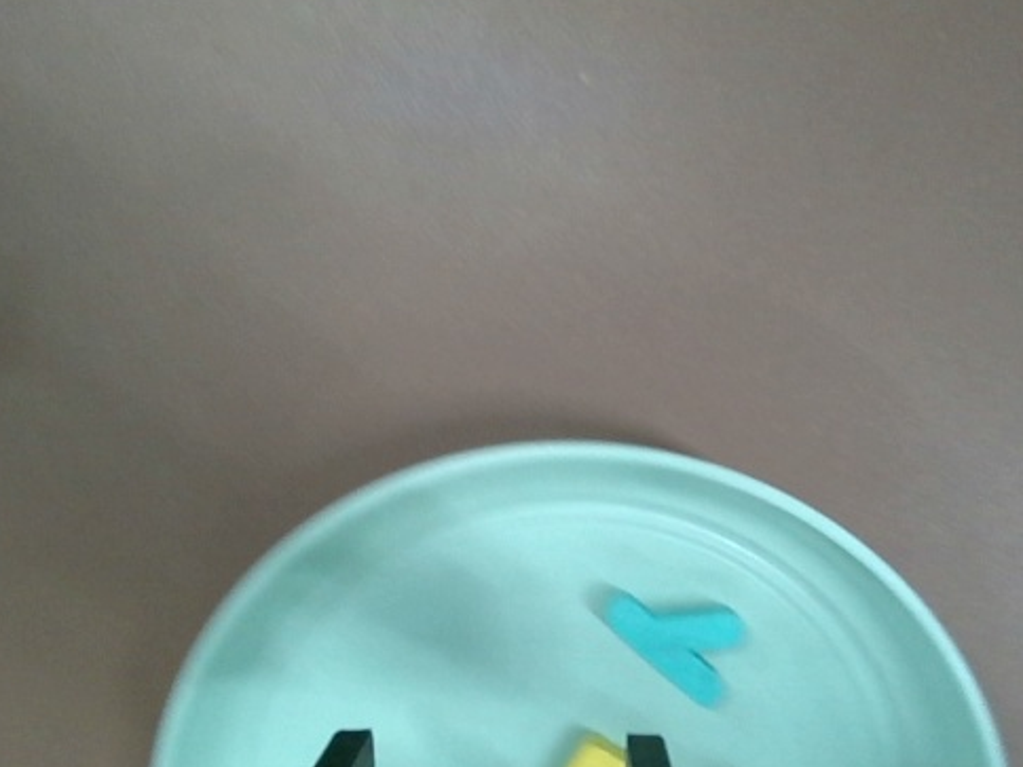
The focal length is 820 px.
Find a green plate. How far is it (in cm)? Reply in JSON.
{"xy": [428, 615], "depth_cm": 20.1}
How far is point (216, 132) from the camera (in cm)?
19.5
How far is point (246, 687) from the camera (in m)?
0.194
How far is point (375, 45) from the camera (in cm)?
19.0
